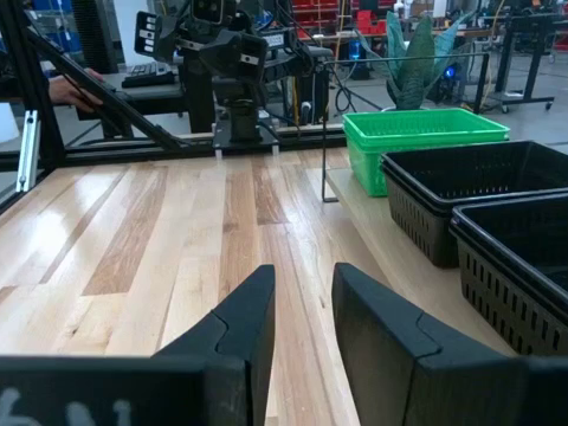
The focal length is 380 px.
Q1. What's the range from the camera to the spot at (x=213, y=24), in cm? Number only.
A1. 53.3

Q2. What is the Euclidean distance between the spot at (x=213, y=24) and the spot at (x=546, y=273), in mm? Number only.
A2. 493

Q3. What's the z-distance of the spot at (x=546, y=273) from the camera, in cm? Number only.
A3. 29.6

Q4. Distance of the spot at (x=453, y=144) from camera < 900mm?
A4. Yes.

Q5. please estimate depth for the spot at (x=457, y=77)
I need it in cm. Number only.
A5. 382.6

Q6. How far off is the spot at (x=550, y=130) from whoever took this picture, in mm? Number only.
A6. 3233

